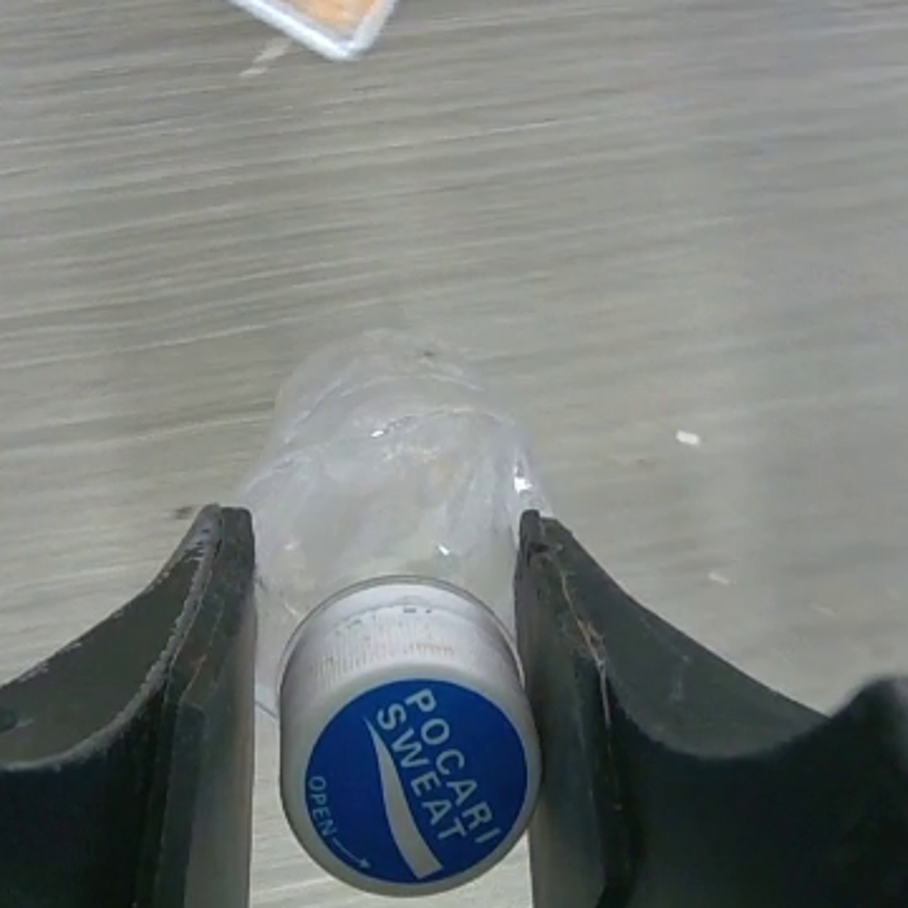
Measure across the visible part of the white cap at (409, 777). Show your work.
Actual size ≈ 3.6 cm
Edge pixels: (409, 578), (409, 894)
Size in the image = 894 - 578 = 316 px
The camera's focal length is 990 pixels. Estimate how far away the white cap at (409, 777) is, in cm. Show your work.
Depth = focal length × actual size / size in the image = 990 × 3.6 / 316 = 11.3 cm
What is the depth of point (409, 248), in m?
0.41
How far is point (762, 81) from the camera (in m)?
0.43
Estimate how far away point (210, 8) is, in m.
0.41
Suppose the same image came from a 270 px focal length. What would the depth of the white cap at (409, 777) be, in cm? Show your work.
Depth = focal length × actual size / size in the image = 270 × 3.6 / 316 = 3.1 cm
